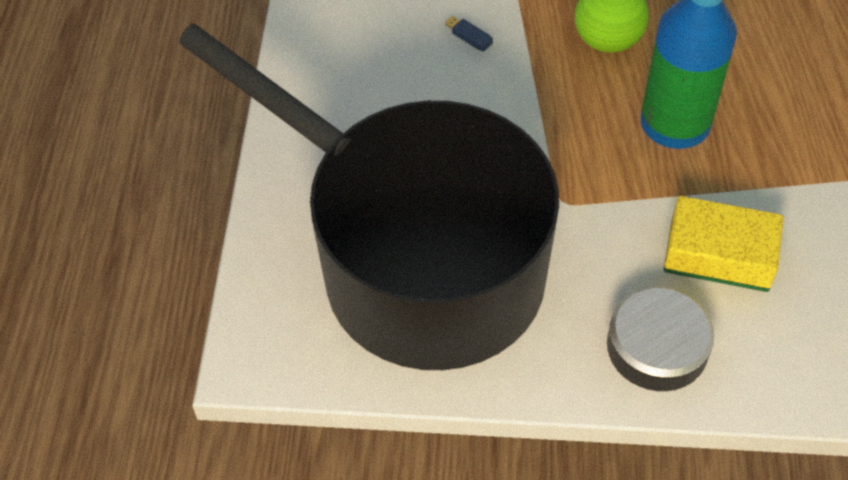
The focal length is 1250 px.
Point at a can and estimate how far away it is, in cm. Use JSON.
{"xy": [660, 339], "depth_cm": 101.3}
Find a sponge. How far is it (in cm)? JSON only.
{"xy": [724, 243], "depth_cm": 106.2}
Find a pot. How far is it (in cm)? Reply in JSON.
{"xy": [420, 220], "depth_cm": 112.1}
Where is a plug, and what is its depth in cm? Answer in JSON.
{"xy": [469, 33], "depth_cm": 123.9}
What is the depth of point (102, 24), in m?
2.14
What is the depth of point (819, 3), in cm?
126.8
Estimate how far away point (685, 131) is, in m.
1.14
